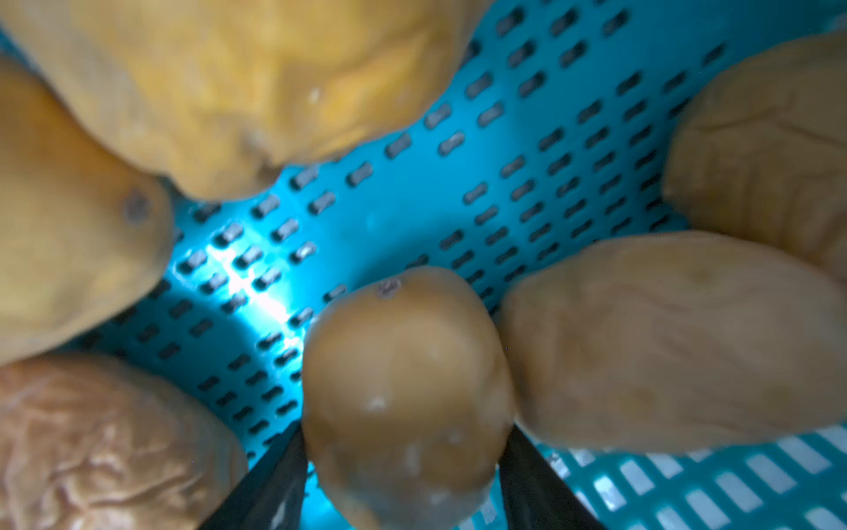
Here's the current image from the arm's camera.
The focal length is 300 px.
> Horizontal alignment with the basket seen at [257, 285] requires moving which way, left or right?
left
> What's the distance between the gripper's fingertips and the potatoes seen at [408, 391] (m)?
0.034 m
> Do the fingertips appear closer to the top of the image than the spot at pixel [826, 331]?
no
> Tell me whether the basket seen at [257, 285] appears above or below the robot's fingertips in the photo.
above
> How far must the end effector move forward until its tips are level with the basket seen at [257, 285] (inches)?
0.9 in
